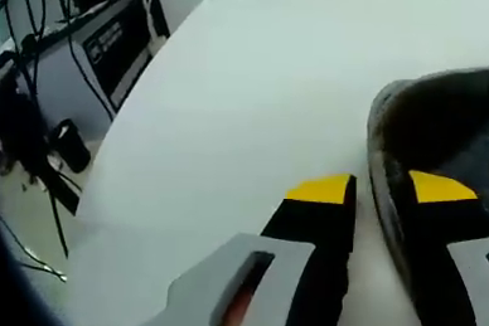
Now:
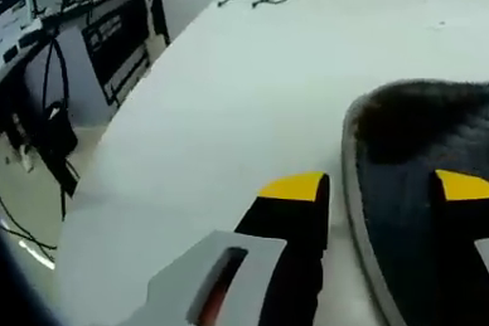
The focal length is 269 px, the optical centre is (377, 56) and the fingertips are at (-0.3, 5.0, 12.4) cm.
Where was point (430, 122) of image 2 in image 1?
[472, 106]
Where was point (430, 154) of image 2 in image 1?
[477, 144]
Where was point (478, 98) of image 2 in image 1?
out of view
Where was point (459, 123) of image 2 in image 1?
out of view
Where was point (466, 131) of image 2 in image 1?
out of view
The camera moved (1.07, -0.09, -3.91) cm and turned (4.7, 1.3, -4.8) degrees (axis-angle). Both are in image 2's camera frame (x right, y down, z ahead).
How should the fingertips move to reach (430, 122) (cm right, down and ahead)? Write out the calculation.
Match in image 1: (472, 106)
Lens distortion: too large to triangulate
Depth ≈ 18.4 cm
Right of the camera ≈ 3.8 cm
Down from the camera ≈ 4.7 cm
From the fingertips = (right, down, depth) - fingertips = (3.8, 4.7, 18.4) - (-0.3, 5.0, 12.4) = (4.1, -0.3, 6.0) cm
Between the fingers? no
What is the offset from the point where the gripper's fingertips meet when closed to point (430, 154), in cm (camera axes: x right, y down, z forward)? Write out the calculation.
Match in image 1: (477, 144)
Lens distortion: too large to triangulate
Depth ≈ 16.9 cm
Right of the camera ≈ 3.6 cm
Down from the camera ≈ 6.6 cm
From the fingertips = (right, down, depth) - fingertips = (3.6, 6.6, 16.9) - (-0.3, 5.0, 12.4) = (3.9, 1.6, 4.5) cm
Between the fingers? no
